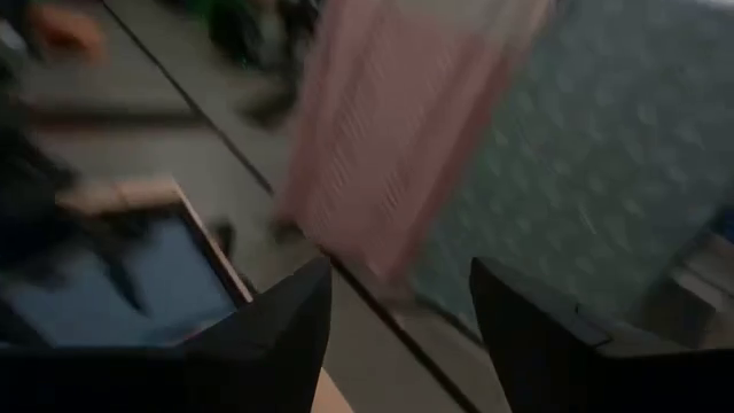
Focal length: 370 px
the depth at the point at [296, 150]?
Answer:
Its depth is about 2.03 meters.
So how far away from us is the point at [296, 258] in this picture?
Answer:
2.10 meters, roughly.
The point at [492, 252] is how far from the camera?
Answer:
It's about 1.78 meters away.
